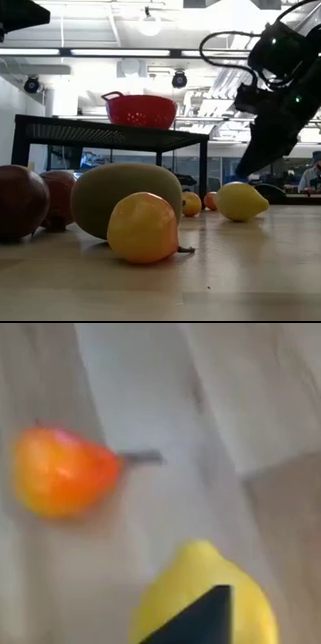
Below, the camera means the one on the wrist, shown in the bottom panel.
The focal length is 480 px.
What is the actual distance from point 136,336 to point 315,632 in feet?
0.480

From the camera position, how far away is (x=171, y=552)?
0.580 ft

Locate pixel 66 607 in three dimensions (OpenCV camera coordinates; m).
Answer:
(-0.032, 0.044, 0.178)

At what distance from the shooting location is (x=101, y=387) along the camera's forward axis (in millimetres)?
215

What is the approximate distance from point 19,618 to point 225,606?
11.1 centimetres

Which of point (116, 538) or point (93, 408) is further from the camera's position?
point (93, 408)

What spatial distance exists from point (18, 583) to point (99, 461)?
0.053 m

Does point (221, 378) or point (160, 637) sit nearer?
point (160, 637)

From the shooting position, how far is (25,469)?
0.577 ft

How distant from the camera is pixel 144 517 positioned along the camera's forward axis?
185mm

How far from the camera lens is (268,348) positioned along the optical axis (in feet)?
0.666

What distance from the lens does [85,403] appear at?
0.213 m

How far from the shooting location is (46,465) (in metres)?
0.174

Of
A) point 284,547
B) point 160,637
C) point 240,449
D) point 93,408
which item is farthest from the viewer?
point 93,408

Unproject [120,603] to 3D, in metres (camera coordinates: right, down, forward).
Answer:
(-0.013, 0.042, 0.174)

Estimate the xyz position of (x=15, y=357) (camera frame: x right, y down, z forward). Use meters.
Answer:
(-0.061, -0.054, 0.232)

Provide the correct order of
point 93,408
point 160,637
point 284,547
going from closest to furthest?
point 160,637 < point 284,547 < point 93,408

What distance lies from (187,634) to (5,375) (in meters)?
0.180

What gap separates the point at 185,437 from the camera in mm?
195

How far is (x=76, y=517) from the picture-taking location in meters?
0.192

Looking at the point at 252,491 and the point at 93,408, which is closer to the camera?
the point at 252,491
